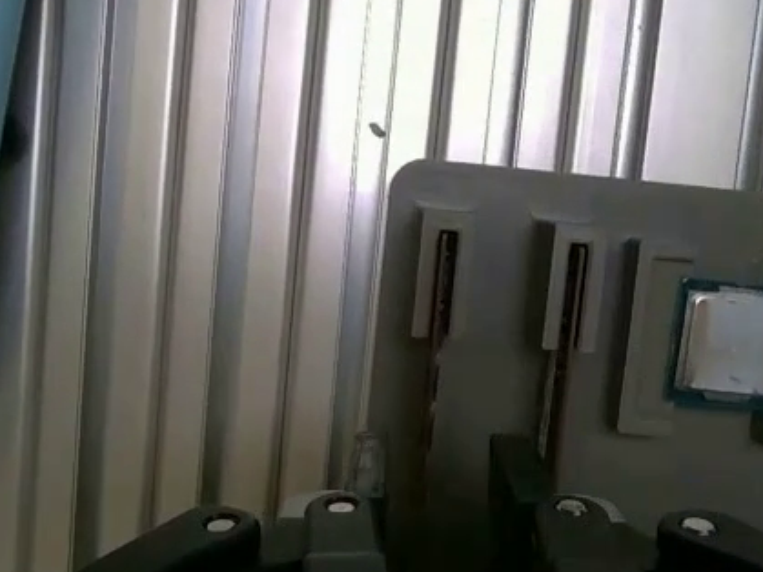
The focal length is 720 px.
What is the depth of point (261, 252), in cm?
22.4
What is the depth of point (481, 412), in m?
0.221
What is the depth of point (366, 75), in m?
0.221
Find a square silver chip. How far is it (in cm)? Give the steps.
Pixel: (736, 330)
Edge pixels: (727, 400), (743, 288)
Apparent span = sqrt((743 - 727)^2 + (400 - 288)^2) = 113 px
Real span: about 3.3 cm
Distance = focal length * real span / apparent span = 720 * 3.3 / 113 = 21.0 cm
